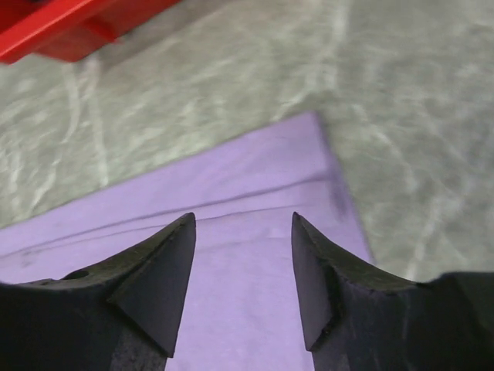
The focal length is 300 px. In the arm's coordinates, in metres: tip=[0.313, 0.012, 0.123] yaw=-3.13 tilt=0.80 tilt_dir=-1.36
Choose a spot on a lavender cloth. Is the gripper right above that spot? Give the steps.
Lavender cloth: at (242, 187)
Going straight down, the gripper lands at: (275, 192)
Offset right in the image ≈ -0.029 m
Offset up in the image ≈ 0.004 m
Image right, in the arm's axes = (cos(yaw), sin(yaw)) = (cos(-3.13), sin(-3.13)) = (-1.000, -0.012)
Image up, in the arm's axes = (-sin(yaw), cos(yaw)) = (0.012, -1.000)
Move = offset right × image right + offset up × image up = -0.029 × (-1.000, -0.012) + 0.004 × (0.012, -1.000) = (0.029, -0.004) m
Goal = tip + move = (0.313, 0.012) + (0.029, -0.004) = (0.342, 0.008) m
Distance to move = √(0.029² + (-0.004)²) = 0.029 m
Lined up (within 0.02 m)? 0.029 ≥ 0.02, so no
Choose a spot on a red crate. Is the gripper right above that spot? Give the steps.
Red crate: at (64, 30)
Going straight down, the gripper lands at: (275, 192)
Offset right in the image ≈ -0.137 m
Offset up in the image ≈ 0.119 m
Image right, in the arm's axes = (cos(yaw), sin(yaw)) = (cos(-3.13), sin(-3.13)) = (-1.000, -0.012)
Image up, in the arm's axes = (-sin(yaw), cos(yaw)) = (0.012, -1.000)
Move = offset right × image right + offset up × image up = -0.137 × (-1.000, -0.012) + 0.119 × (0.012, -1.000) = (0.138, -0.117) m
Goal = tip + move = (0.313, 0.012) + (0.138, -0.117) = (0.451, -0.105) m
Distance to move = √(0.138² + (-0.117)²) = 0.181 m
Lined up (within 0.02 m)? 0.181 ≥ 0.02, so no
